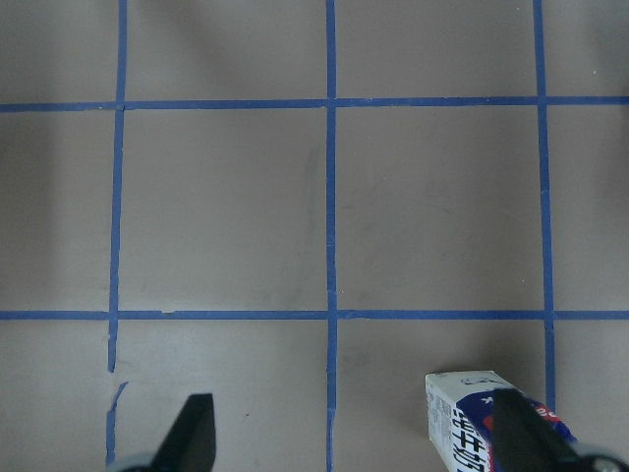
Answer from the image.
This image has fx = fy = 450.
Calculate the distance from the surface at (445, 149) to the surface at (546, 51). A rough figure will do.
~16 cm
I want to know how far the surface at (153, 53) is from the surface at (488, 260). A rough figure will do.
~45 cm
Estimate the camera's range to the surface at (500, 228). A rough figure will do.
~51 cm
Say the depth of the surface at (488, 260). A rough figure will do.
~51 cm
